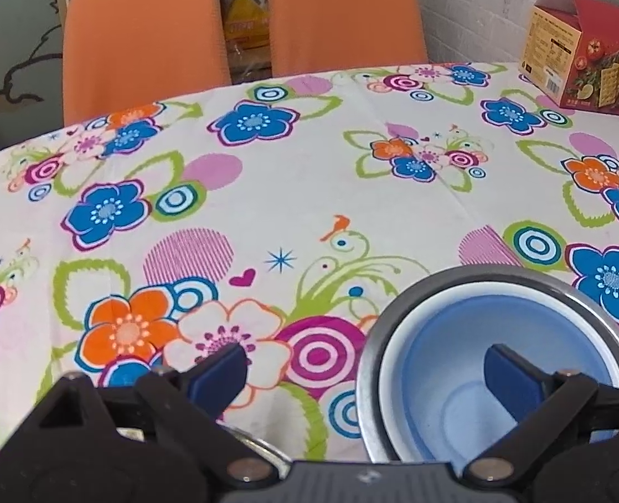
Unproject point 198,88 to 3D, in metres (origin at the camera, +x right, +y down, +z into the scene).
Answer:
(-0.234, -0.325, 0.774)

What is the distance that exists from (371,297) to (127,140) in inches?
11.54

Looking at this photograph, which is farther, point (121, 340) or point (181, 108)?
point (181, 108)

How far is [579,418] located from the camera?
0.068m

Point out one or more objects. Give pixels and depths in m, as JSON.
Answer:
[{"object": "blue bowl", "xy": [445, 362], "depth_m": 0.188}, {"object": "red cracker box", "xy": [604, 51], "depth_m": 0.364}]

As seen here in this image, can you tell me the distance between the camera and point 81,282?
0.843 feet

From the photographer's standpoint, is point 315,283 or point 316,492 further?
point 315,283

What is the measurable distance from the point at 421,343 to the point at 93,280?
217 mm

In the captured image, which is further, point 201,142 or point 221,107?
point 221,107

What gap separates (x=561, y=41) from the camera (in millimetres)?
395

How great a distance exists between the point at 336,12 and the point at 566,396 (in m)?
0.920

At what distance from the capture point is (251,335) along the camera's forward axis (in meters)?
0.228

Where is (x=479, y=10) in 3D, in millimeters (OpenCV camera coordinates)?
(389, -591, 815)

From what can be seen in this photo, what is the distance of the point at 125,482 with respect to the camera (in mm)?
54

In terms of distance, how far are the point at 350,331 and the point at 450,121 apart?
0.889ft

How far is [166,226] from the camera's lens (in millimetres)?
291

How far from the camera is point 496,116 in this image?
0.404 metres

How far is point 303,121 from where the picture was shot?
0.390 m
